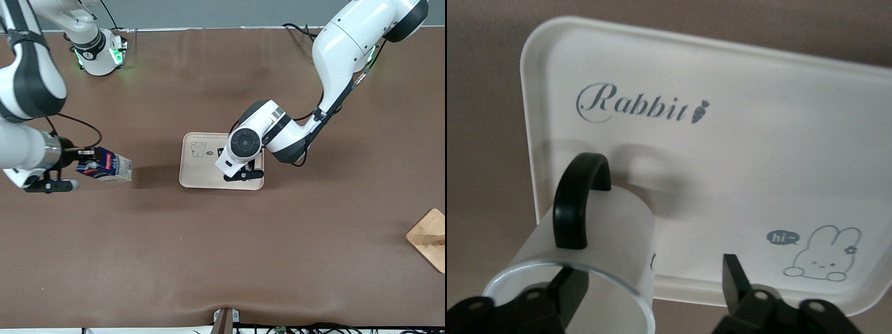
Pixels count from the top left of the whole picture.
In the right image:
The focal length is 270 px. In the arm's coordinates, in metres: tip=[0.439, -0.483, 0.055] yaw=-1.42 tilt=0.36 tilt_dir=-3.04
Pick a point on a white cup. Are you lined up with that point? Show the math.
White cup: at (610, 229)
Spot straight below the gripper: (654, 272)
Error right in the image: about -0.022 m
Error up in the image: about 0.035 m
Image right, in the arm's axes = (cos(yaw), sin(yaw)) = (cos(-1.42), sin(-1.42)) = (0.150, -0.989)
Image up, in the arm's axes = (-sin(yaw), cos(yaw)) = (0.989, 0.150)
Move = error right * image right + error up * image up = -0.022 * (0.150, -0.989) + 0.035 * (0.989, 0.150) = (0.031, 0.027) m
New position = tip + move = (0.439, -0.483) + (0.031, 0.027) = (0.470, -0.456) m
Length of the move = sqrt(0.031^2 + 0.027^2) = 0.041 m
Lined up (within 0.02 m)? 0.041 >= 0.02, so no
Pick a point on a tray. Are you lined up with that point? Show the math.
Tray: at (761, 161)
Spot straight below the gripper: (654, 272)
Error right in the image: about 0.075 m
Error up in the image: about 0.047 m
Image right, in the arm's axes = (cos(yaw), sin(yaw)) = (cos(-1.42), sin(-1.42)) = (0.150, -0.989)
Image up, in the arm's axes = (-sin(yaw), cos(yaw)) = (0.989, 0.150)
Move = error right * image right + error up * image up = 0.075 * (0.150, -0.989) + 0.047 * (0.989, 0.150) = (0.058, -0.067) m
New position = tip + move = (0.439, -0.483) + (0.058, -0.067) = (0.497, -0.550) m
Length of the move = sqrt(0.058^2 + (-0.067)^2) = 0.089 m
Lined up (within 0.02 m)? 0.089 >= 0.02, so no
